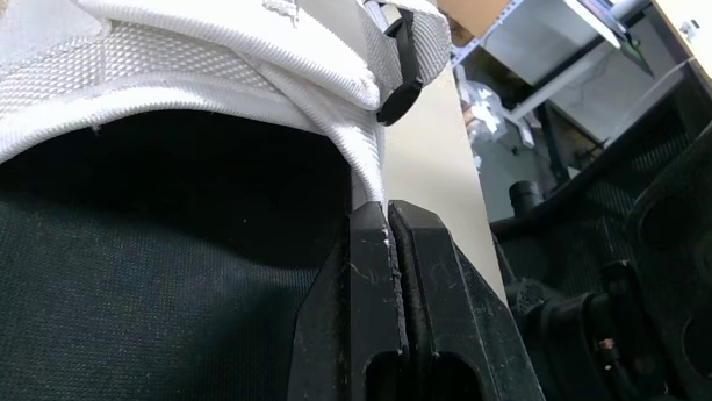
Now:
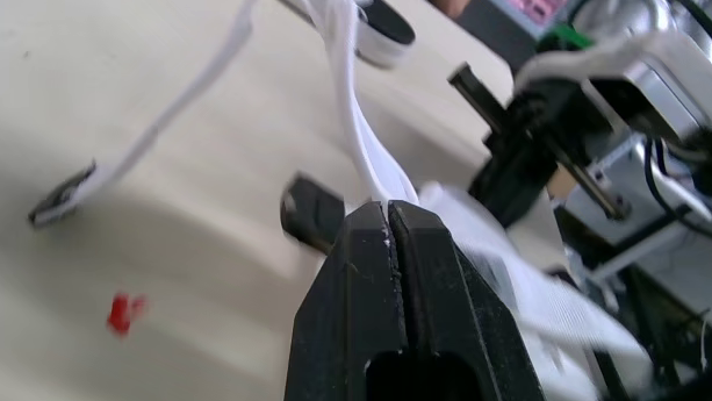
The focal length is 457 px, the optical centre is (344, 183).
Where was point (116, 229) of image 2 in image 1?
out of view
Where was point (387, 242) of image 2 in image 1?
on the gripper
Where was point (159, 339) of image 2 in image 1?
out of view
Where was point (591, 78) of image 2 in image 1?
out of view
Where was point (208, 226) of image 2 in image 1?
out of view
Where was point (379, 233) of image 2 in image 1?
on the gripper
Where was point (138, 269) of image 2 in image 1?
out of view
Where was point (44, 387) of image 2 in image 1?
out of view
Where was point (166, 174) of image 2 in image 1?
out of view
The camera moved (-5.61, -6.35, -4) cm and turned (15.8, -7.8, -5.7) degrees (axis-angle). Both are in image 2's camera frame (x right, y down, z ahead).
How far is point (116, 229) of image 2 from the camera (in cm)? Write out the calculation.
In image 1: out of view, so can't triangulate
Depth by eye ~ 14.8 cm
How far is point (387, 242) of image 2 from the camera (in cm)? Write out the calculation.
In image 1: it moves with the camera, so can't triangulate
Depth by eye ~ 7.4 cm
